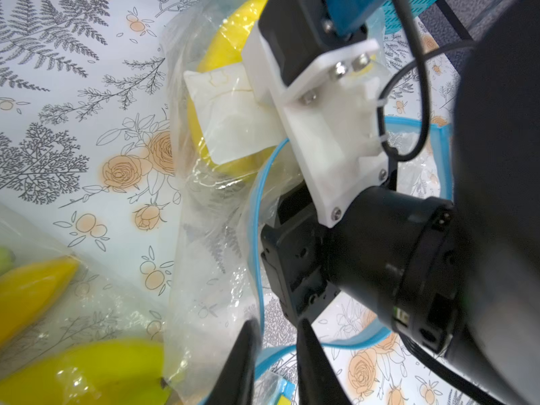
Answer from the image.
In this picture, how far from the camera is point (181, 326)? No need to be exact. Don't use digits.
sixteen centimetres
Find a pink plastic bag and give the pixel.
not visible
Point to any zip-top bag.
(212, 245)
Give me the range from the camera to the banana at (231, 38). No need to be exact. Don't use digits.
fifteen centimetres
